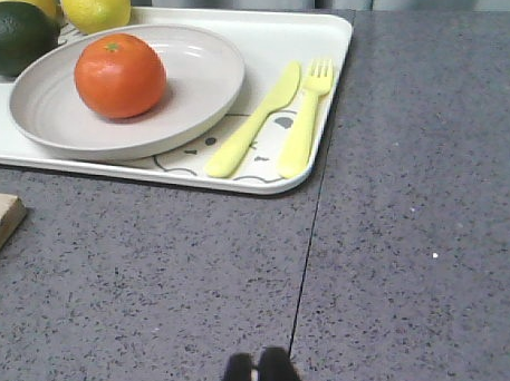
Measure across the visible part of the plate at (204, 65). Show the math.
Actual size ≈ 19.7 cm
Opposite edges: (12, 119), (243, 67)
Size in the image = sqrt((243 - 12)^2 + (119 - 67)^2) = 237 px
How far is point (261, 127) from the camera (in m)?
0.445
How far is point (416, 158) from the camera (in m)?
0.410
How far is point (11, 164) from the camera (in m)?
0.435
